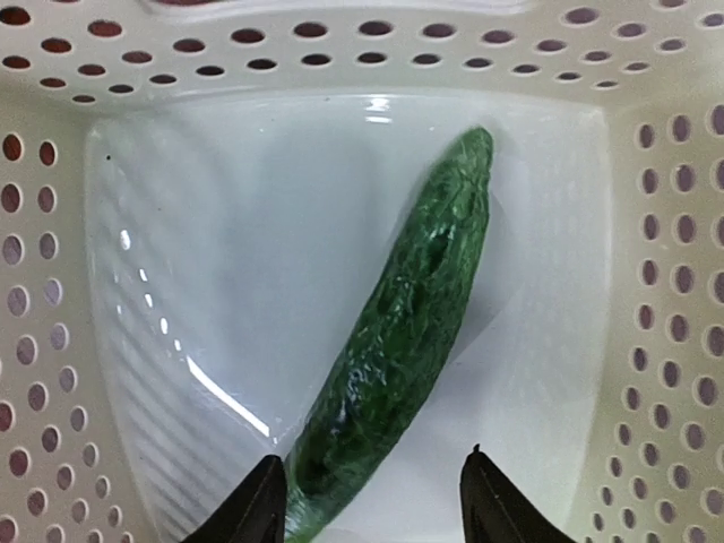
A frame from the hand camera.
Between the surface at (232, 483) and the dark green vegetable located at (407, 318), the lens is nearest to the dark green vegetable located at (407, 318).
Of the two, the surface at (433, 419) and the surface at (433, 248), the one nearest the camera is the surface at (433, 248).
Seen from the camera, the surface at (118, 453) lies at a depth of 11.7 centimetres.
